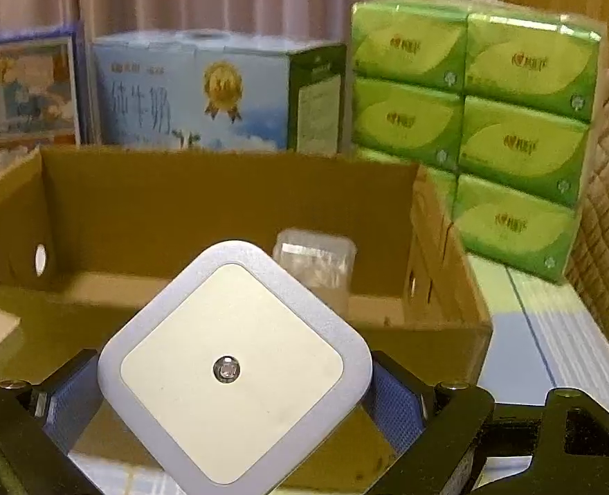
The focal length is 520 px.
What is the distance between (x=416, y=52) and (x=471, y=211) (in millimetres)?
168

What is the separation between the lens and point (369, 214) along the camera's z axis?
41.8 centimetres

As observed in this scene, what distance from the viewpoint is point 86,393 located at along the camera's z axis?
112 millimetres

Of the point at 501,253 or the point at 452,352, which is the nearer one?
the point at 452,352

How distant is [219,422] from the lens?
11.7 cm

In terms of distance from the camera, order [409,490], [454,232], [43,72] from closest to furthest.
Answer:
[409,490], [454,232], [43,72]

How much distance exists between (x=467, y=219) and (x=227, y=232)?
0.825ft

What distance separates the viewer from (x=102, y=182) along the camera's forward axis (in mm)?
415

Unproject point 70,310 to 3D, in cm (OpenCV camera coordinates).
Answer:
(-10.7, 3.0, 22.1)

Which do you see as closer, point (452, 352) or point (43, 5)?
point (452, 352)

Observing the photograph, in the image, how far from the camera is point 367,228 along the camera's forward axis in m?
0.424

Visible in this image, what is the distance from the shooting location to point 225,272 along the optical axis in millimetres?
134

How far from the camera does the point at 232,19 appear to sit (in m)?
1.313

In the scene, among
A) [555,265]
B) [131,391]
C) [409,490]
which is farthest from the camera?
[555,265]

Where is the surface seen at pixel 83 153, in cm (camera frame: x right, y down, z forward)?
(-18.5, -8.0, 40.3)

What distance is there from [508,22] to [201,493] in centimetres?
45.6

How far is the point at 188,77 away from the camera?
1.573 ft

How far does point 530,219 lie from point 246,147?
28.7cm

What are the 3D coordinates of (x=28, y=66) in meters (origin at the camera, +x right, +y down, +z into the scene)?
(-0.267, -0.179, 0.434)

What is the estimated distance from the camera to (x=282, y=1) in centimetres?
127.6

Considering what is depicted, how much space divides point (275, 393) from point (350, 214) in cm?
30.9

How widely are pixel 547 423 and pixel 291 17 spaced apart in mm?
1379

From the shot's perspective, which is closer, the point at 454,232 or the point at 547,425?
the point at 547,425
